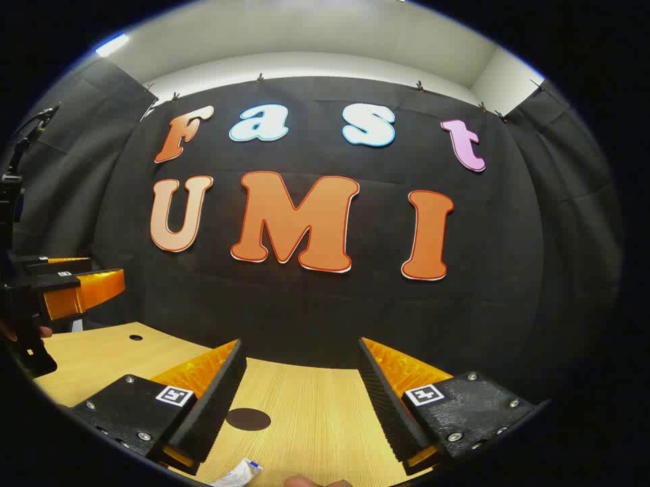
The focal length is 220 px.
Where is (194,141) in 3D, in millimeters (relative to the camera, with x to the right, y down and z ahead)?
(-489, -461, 639)

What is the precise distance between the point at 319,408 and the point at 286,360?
25.4 cm

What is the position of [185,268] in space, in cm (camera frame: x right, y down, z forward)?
(-44.7, 8.8, 58.7)

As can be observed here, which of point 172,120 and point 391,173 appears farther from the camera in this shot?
point 172,120

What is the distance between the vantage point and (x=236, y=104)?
25.96 inches

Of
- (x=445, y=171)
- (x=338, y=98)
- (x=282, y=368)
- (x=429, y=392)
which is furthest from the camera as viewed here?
(x=338, y=98)

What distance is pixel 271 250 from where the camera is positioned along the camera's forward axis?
58.2cm

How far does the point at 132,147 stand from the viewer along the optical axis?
0.582 m

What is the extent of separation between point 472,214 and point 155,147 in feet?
4.154

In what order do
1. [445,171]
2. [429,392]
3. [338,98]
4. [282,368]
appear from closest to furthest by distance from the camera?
[429,392] < [282,368] < [445,171] < [338,98]

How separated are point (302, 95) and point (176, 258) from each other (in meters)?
0.830

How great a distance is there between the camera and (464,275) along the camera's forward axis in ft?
1.798

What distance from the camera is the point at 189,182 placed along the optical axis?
61.4 centimetres

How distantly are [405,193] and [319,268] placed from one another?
341 mm

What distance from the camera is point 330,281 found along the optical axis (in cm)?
57.1

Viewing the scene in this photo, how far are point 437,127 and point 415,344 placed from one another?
32.86 inches

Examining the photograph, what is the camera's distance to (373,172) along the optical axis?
1.939ft

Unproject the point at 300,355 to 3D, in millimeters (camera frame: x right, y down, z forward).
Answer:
(-65, 378, 563)

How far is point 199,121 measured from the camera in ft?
2.140

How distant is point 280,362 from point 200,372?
591mm

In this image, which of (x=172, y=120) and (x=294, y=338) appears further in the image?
(x=172, y=120)

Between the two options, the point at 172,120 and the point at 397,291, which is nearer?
the point at 397,291

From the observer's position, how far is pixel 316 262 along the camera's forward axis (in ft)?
1.882
